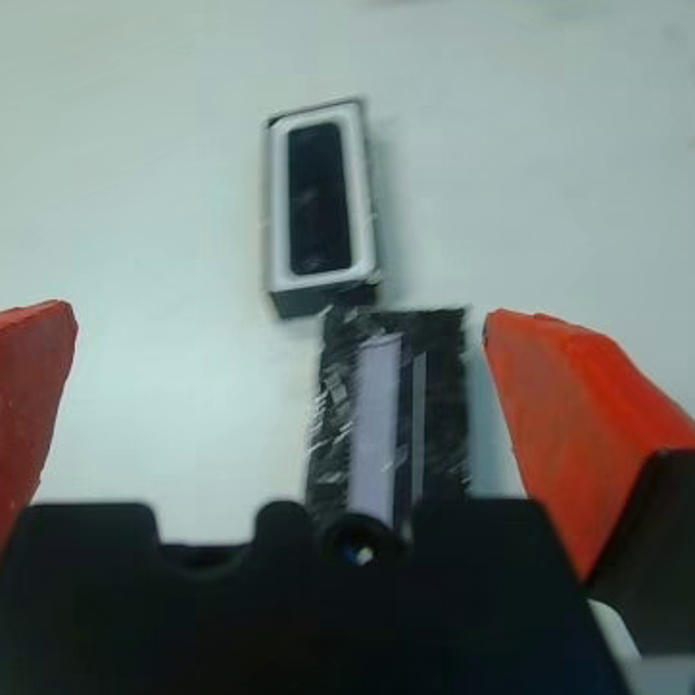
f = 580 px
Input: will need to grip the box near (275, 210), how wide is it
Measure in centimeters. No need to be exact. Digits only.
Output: 5
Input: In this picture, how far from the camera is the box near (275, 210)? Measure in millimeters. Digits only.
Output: 249
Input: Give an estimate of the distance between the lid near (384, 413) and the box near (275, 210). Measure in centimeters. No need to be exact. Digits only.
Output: 10
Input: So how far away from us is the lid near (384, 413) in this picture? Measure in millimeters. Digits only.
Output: 203
